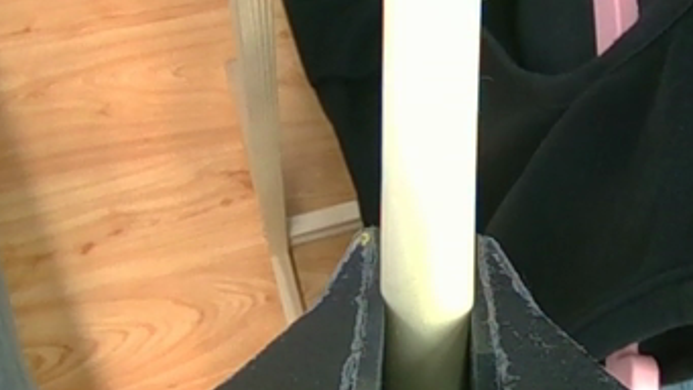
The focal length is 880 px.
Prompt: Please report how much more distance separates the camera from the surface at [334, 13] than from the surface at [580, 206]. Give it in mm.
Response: 437

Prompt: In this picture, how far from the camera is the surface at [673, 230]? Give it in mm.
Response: 165

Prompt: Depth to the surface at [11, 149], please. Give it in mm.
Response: 637

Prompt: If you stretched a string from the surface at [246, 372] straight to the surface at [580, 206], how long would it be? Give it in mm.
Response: 146

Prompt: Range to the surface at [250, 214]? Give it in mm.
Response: 628

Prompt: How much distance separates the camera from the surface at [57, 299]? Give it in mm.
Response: 604

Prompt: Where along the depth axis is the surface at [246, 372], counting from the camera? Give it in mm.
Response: 88

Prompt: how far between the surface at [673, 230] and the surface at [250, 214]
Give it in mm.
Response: 481

